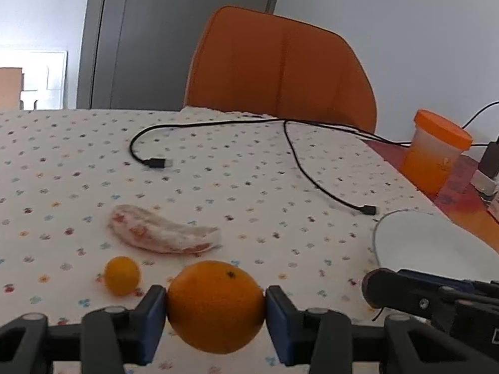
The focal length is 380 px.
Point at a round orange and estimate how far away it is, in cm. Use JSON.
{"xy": [216, 305], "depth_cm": 12.2}
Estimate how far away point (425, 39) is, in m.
0.891
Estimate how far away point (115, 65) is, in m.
1.518
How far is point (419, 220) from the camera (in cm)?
33.9
